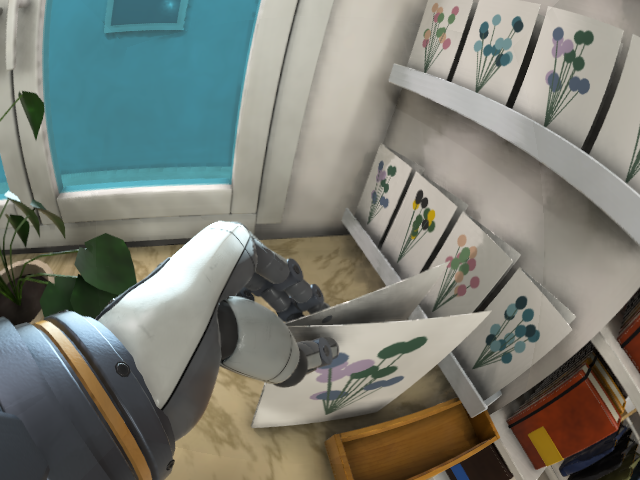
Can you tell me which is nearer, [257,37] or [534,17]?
[534,17]

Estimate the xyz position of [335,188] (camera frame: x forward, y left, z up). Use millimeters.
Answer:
(657, -36, 120)

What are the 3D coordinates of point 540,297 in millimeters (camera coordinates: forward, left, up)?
(263, -261, -68)

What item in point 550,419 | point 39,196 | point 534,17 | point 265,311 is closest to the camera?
point 265,311

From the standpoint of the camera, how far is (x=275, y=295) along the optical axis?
0.608 ft

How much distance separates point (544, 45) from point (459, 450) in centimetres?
58.1

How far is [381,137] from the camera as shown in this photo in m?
0.61

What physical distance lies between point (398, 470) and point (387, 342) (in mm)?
267

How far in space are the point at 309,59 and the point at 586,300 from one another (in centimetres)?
55.4

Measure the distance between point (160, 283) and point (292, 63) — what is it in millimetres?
456

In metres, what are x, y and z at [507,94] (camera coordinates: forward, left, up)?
(0.277, -0.240, 0.186)

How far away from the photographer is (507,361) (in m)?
0.30

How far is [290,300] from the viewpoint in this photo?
191 millimetres

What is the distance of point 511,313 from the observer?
30.0 cm

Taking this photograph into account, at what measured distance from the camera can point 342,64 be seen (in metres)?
0.46

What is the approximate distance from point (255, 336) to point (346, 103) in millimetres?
532

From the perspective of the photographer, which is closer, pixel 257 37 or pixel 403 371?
pixel 403 371

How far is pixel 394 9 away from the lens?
0.41 metres

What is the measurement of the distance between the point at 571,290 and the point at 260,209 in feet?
1.88

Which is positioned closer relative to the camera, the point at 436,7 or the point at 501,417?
the point at 436,7

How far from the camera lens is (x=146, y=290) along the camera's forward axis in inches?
3.01

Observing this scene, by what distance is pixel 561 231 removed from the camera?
281 millimetres

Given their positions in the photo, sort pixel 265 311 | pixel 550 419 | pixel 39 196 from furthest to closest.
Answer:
pixel 39 196 → pixel 550 419 → pixel 265 311
